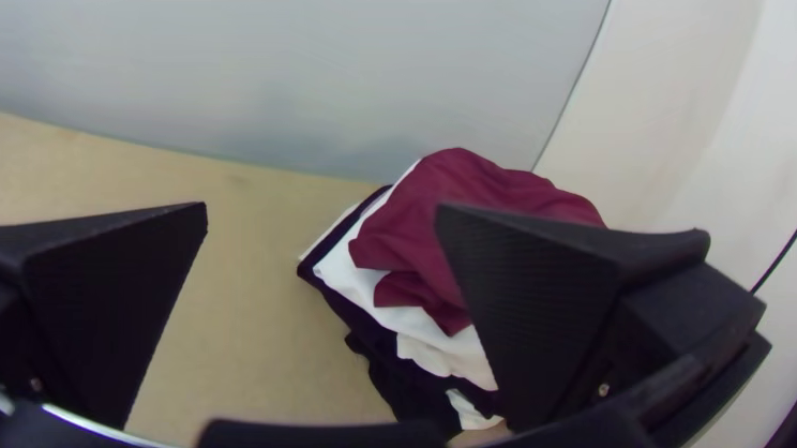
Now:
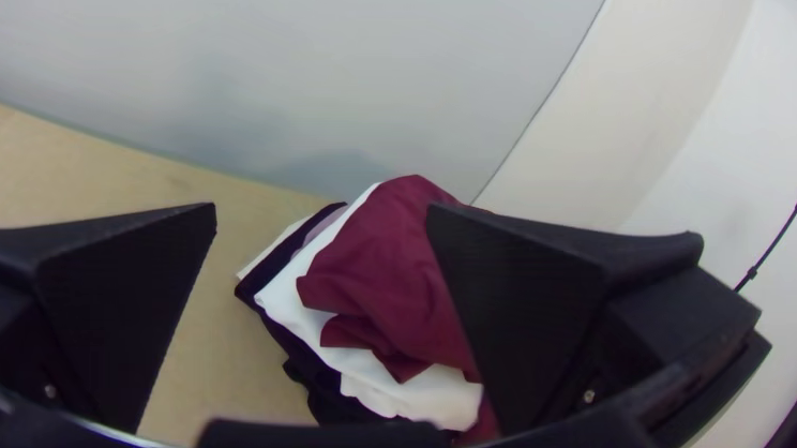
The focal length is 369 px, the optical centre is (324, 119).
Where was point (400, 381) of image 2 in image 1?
[450, 334]
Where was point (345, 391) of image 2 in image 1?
[401, 354]
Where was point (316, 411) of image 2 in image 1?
[377, 379]
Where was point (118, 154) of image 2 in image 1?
[181, 161]
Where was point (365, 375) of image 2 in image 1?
[418, 332]
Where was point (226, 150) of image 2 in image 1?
[283, 148]
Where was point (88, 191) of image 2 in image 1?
[155, 194]
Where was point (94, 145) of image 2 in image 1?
[158, 154]
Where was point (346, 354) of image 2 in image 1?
[399, 312]
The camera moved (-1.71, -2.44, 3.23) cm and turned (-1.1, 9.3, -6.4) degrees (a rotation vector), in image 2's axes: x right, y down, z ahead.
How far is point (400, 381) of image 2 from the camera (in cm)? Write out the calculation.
Same point in image 1: (450, 334)
Lens distortion: too large to triangulate
Depth ≈ 21.3 cm
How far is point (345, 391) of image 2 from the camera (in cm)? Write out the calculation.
Same point in image 1: (401, 354)
Lens distortion: too large to triangulate
Depth ≈ 24.6 cm
